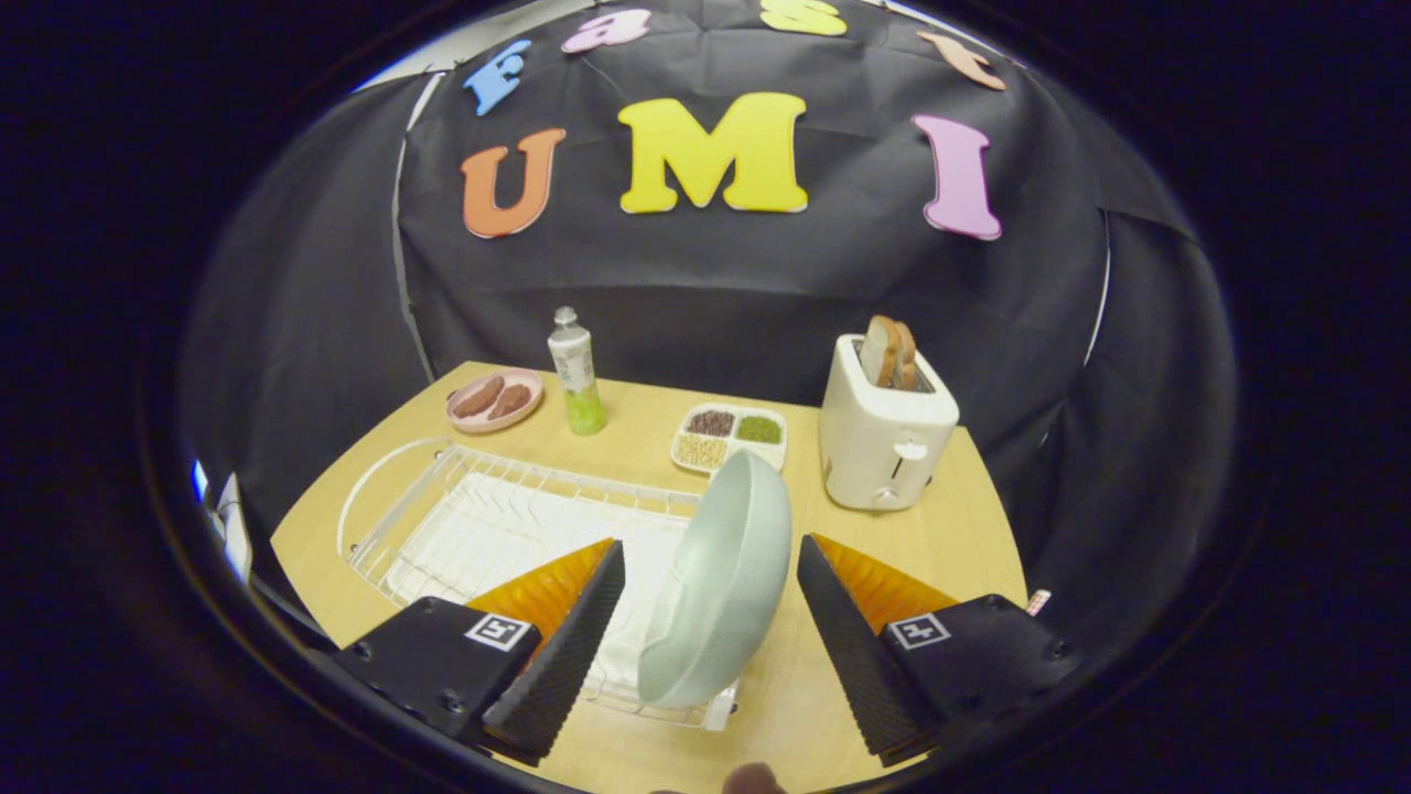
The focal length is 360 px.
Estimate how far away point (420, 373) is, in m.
0.811
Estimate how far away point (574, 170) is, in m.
0.532
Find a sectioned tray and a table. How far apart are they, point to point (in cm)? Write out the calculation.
Sectioned tray: pixel (730, 436), depth: about 54.7 cm
Table: pixel (948, 529), depth: about 36.5 cm
Gap in the image plane: about 31.3 cm
Depth gap = 54.7 - 36.5 = 18.2 cm
Straight-line distance = sqrt(gap in the image plane^2 + depth gap^2) = sqrt(31.3^2 + 18.2^2) = 36.2 cm
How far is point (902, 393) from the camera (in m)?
0.354
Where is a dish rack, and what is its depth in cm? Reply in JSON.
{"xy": [485, 523], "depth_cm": 36.5}
